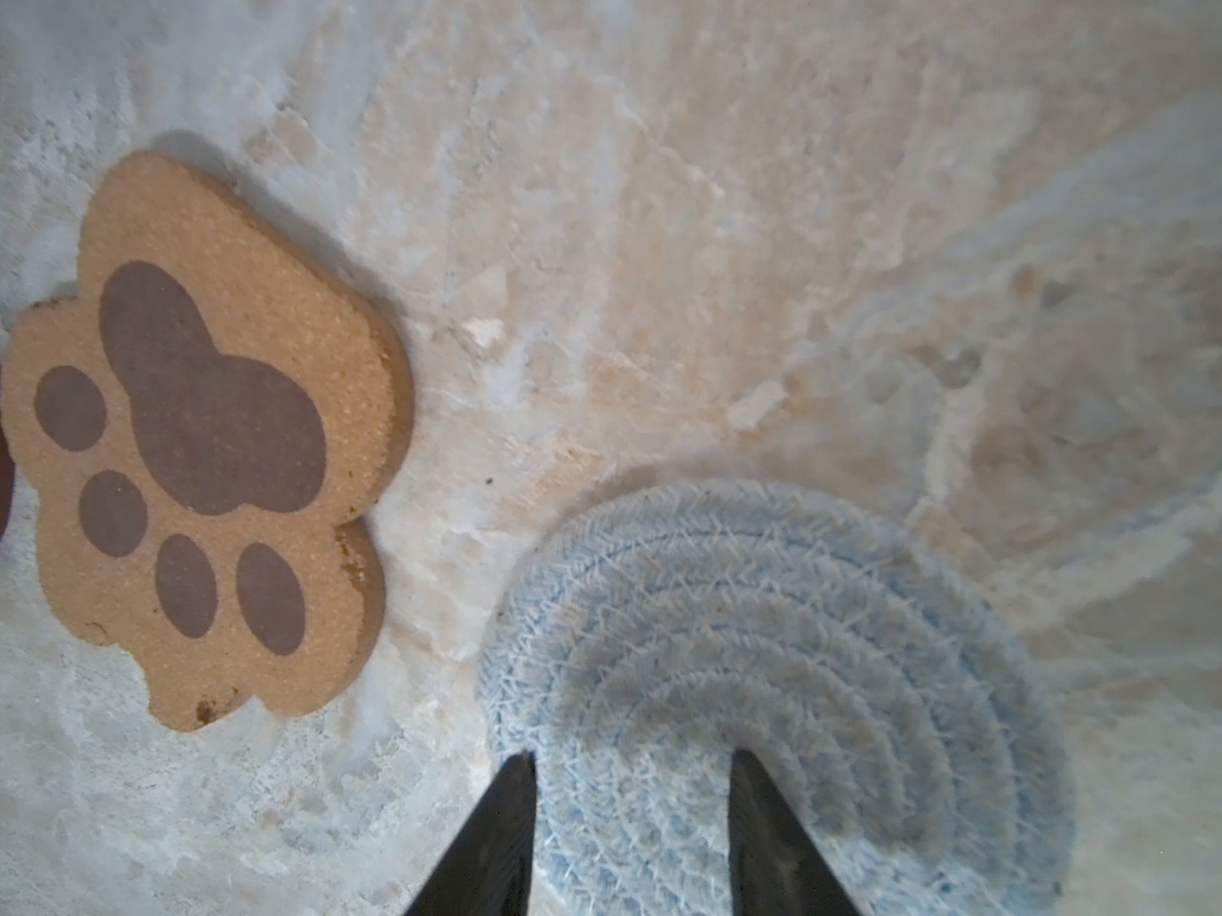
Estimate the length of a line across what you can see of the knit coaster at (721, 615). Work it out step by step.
Real size ~ 10.9 cm
Edge pixels: (480, 700), (1041, 695)
Size in the image = sqrt((1041 - 480)**2 + (700 - 695)**2) = 561 px
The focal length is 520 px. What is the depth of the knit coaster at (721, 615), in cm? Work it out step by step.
Distance from the camera = focal length * real size / size in the image = 520 * 10.9 / 561 = 10.1 cm
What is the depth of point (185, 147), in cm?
12.6
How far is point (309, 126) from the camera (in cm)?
11.6
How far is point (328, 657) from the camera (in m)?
0.122
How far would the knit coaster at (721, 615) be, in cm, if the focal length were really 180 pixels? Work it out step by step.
Distance from the camera = focal length * real size / size in the image = 180 * 10.9 / 561 = 3.5 cm
